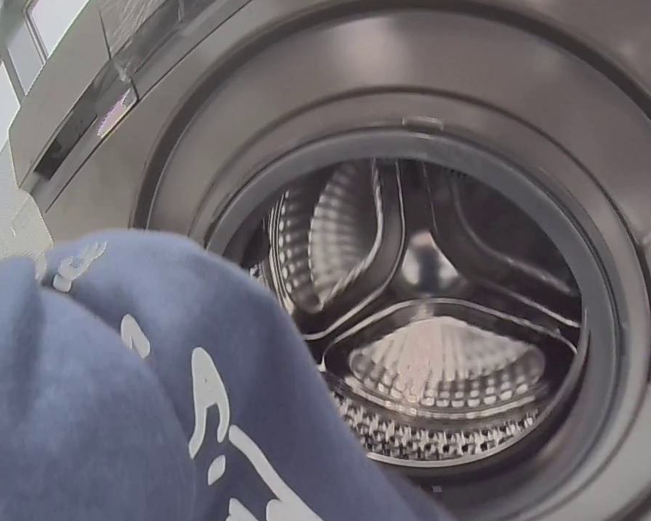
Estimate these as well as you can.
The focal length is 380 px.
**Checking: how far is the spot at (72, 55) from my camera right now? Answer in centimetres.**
28 centimetres.

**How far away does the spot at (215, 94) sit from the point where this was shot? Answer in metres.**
0.25 metres.

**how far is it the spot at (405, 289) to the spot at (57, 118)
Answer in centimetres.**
45 centimetres.

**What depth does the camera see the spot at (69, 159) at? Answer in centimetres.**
31 centimetres.

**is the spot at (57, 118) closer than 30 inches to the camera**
Yes.

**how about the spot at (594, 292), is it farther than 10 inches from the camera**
No.

